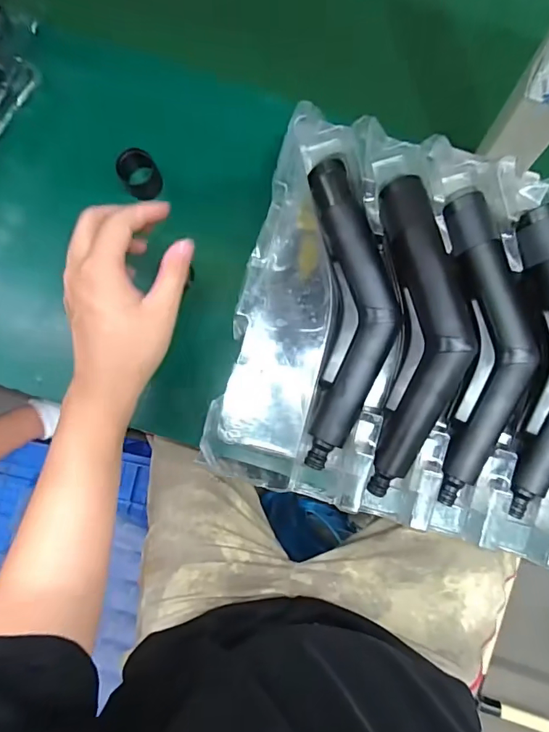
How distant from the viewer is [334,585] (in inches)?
19.30

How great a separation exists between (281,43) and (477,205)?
0.865ft

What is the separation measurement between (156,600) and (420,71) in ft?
1.99

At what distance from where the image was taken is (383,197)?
0.34 metres

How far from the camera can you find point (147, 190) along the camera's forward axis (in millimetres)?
460

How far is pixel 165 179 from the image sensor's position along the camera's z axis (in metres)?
0.47

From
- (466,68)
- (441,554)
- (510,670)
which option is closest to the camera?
(466,68)

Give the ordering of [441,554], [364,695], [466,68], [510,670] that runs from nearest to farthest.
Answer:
[364,695]
[466,68]
[441,554]
[510,670]

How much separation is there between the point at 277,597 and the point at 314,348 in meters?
0.30

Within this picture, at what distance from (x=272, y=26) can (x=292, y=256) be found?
27.0 centimetres

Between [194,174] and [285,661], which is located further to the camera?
[194,174]

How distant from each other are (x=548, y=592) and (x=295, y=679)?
106.7 centimetres

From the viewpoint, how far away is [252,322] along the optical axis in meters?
0.34

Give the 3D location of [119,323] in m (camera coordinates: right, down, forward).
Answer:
(-0.103, -0.026, 0.317)

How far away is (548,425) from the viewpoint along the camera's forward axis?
317 mm

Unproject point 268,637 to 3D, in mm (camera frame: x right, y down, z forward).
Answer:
(-5, 256, 392)

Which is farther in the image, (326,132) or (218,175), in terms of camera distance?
(218,175)

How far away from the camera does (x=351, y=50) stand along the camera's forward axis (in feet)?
1.50

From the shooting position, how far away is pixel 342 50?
457 mm

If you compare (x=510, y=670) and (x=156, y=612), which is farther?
(x=510, y=670)

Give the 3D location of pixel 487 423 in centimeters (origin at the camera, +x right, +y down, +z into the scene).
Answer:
(15.7, 4.4, 31.8)

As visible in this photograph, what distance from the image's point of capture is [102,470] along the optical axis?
317 mm

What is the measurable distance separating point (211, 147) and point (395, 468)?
0.36 m
